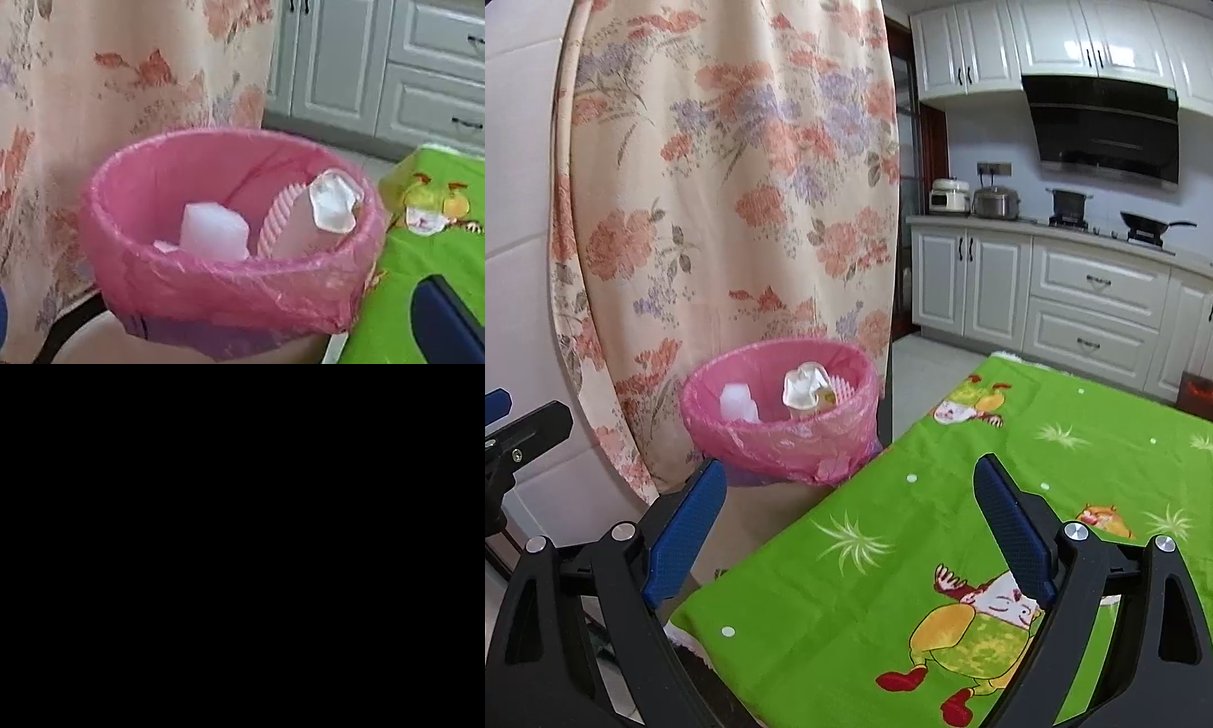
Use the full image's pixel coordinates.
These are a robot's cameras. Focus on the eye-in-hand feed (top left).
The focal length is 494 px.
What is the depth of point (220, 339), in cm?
31.5
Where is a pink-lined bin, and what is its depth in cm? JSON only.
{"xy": [235, 259], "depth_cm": 32.4}
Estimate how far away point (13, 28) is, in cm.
36.6
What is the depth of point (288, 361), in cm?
34.6
